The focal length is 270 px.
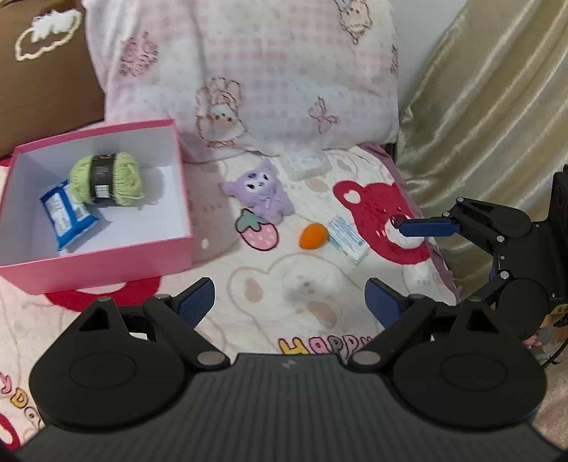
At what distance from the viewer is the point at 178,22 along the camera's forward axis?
1.021 feet

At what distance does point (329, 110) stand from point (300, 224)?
0.799 ft

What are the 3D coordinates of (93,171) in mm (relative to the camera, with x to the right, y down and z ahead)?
(-280, -69, 309)

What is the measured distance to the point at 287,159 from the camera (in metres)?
0.51

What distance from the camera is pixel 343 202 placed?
51.8cm

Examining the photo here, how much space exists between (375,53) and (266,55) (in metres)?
0.25

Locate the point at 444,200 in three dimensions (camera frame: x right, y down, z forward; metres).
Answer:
(0.511, -0.060, 0.741)

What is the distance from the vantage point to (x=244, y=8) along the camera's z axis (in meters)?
0.34

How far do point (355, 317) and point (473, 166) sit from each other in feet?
1.97

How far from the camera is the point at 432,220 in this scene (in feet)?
0.71

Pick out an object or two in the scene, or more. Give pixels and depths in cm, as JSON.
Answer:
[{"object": "blanket", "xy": [270, 284], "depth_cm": 38.7}]

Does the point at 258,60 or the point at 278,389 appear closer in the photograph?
the point at 278,389

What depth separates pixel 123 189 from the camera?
33.4cm

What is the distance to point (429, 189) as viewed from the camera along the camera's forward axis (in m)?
0.82

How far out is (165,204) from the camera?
40.2 cm

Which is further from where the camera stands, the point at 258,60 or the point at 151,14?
the point at 258,60

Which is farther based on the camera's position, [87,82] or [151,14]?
[87,82]

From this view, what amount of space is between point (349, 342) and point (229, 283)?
20.0 cm
